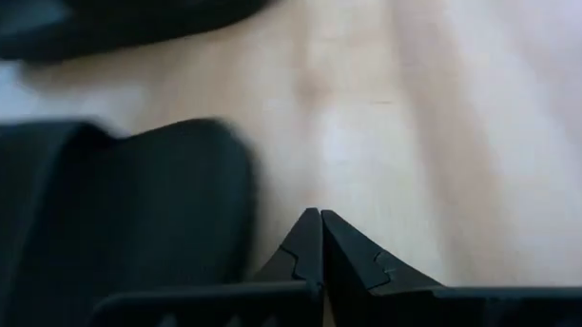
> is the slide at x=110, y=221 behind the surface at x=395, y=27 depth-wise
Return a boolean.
False
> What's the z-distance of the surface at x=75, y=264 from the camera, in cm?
9.8 centimeters
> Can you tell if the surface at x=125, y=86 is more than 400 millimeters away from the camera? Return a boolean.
False
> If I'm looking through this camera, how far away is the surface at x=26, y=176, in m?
0.106 meters
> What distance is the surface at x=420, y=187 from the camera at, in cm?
10.6 centimeters
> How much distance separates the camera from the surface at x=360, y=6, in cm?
16.2 centimeters
